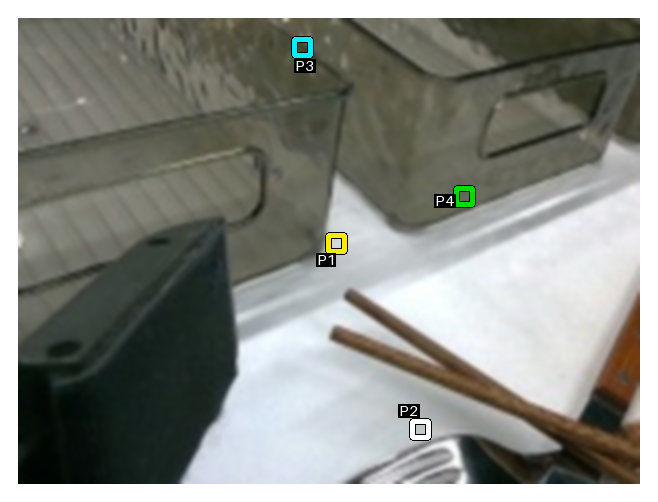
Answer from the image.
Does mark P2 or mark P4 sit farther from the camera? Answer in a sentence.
Out of mark P2 and mark P4, the one further from the camera is mark P4.
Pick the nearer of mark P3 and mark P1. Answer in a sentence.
In this photo, of mark P3 and mark P1, the one closer to the camera is mark P3.
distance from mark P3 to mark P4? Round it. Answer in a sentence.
The vector from mark P3 to mark P4 has a length of 10 cm.
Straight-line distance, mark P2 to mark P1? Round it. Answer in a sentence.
In the real scene, mark P2 and mark P1 are separated by 9 cm, point to point.
